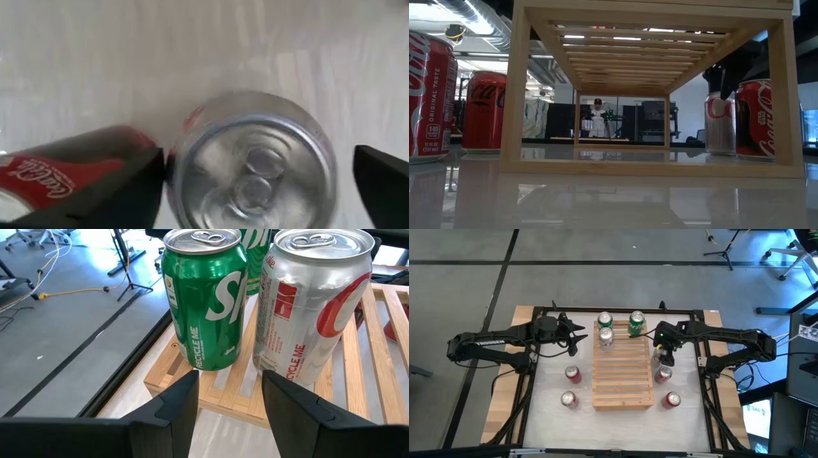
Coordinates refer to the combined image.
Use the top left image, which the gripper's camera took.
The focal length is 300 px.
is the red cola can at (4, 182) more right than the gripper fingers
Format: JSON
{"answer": false}
